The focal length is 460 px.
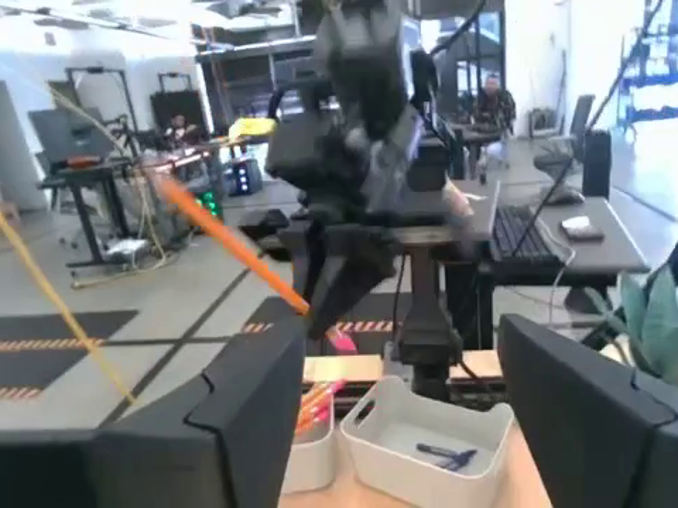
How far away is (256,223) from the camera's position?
361 millimetres

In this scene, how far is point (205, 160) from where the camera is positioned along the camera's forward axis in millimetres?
5632

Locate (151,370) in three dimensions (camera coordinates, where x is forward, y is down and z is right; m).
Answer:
(2.634, 0.662, -1.059)

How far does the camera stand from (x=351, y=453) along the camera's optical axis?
580 millimetres

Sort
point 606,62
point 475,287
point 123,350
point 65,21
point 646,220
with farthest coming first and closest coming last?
point 65,21
point 606,62
point 646,220
point 123,350
point 475,287

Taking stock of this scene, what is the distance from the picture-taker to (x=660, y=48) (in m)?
4.122

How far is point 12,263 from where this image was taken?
4.956 m

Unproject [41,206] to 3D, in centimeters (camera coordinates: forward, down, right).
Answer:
(578.5, -58.3, -365.8)

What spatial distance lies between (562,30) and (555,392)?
517.8 centimetres

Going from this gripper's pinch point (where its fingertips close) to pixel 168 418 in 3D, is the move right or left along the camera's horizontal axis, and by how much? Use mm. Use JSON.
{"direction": "left", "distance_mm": 38}

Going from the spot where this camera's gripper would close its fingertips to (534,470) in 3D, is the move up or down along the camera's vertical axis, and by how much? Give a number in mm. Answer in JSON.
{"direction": "down", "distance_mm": 257}

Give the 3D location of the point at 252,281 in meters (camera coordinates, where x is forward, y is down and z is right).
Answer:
(3.738, 0.223, -0.697)

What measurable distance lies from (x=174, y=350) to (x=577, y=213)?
7.862 feet

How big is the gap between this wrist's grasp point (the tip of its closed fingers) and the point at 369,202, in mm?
217

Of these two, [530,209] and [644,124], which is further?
[644,124]

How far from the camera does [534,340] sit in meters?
0.087

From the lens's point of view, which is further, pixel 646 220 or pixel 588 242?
pixel 646 220

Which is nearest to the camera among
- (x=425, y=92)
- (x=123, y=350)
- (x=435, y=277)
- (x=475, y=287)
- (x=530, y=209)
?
(x=425, y=92)

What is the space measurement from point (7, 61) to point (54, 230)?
75.86 inches

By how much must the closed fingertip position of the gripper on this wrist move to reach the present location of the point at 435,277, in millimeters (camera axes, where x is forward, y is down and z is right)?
(539, 13, 123)

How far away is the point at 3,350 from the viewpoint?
3085 mm

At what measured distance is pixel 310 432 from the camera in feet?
2.175

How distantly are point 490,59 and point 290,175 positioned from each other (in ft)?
15.188

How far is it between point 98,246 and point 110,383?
220.1 centimetres

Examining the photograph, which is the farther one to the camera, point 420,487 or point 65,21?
point 65,21

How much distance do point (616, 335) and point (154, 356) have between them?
269.4 cm

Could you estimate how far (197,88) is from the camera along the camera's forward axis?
539.1cm
